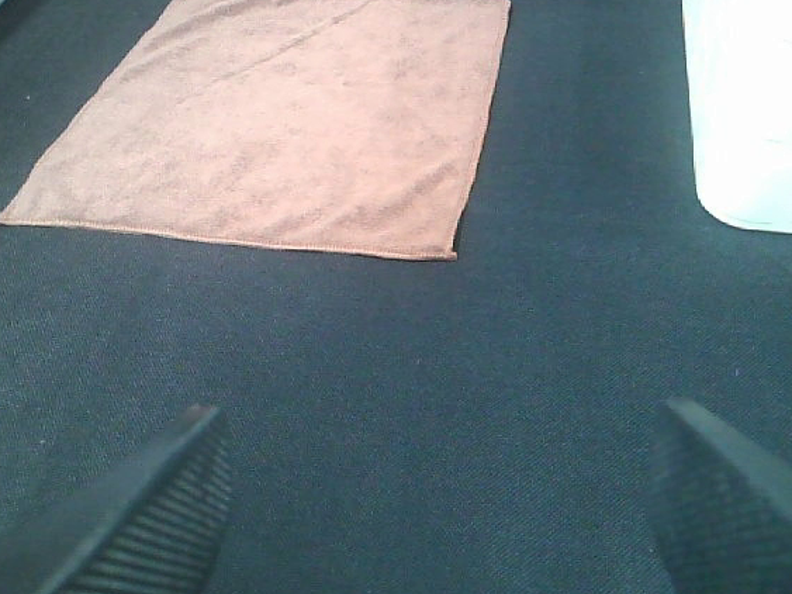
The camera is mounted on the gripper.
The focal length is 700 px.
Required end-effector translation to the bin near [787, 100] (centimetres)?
17.1 to the right, 2.9 up, 23.7 forward
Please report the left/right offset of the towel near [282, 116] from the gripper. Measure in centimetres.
9.9 to the left
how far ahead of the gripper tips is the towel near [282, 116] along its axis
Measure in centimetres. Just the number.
40.3
